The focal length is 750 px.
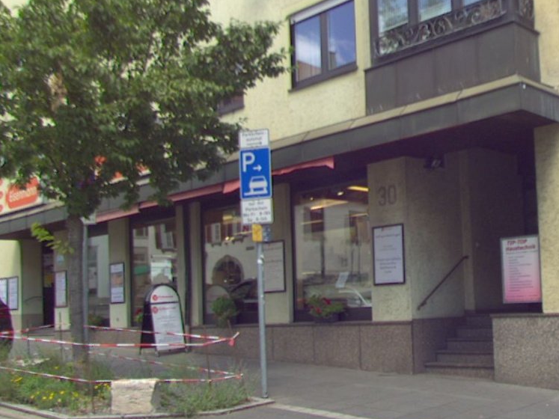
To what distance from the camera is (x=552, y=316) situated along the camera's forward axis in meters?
10.6

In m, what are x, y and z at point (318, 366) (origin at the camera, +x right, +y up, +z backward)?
(0.64, -2.48, -12.07)

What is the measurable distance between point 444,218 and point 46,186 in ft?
18.8

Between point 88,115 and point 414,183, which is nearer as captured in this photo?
point 88,115

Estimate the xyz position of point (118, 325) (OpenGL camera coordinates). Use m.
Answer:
(-3.49, -2.49, -17.00)

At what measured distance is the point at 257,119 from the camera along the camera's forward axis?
13.7 meters

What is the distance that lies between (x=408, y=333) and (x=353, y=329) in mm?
1106

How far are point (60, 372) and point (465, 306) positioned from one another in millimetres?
6204

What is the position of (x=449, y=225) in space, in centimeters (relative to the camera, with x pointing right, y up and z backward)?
(267, -24, -1148)

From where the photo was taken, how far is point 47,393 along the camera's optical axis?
947 cm

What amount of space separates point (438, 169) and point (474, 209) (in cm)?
105

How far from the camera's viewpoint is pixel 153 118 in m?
10.6

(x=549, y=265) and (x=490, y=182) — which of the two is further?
(x=490, y=182)

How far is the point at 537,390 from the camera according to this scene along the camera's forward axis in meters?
8.96

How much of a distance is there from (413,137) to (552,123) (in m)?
1.76

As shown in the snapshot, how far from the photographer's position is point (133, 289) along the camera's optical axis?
17.1 m

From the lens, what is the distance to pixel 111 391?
32.1ft

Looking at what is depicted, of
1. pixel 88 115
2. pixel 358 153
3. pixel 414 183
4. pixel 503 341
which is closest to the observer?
pixel 88 115

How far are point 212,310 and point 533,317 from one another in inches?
245

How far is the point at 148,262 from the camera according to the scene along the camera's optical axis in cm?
1738

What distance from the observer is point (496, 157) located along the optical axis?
12.3m

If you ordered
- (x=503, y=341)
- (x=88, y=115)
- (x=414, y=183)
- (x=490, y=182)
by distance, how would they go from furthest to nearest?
(x=490, y=182), (x=414, y=183), (x=503, y=341), (x=88, y=115)

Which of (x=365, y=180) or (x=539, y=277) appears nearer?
(x=539, y=277)
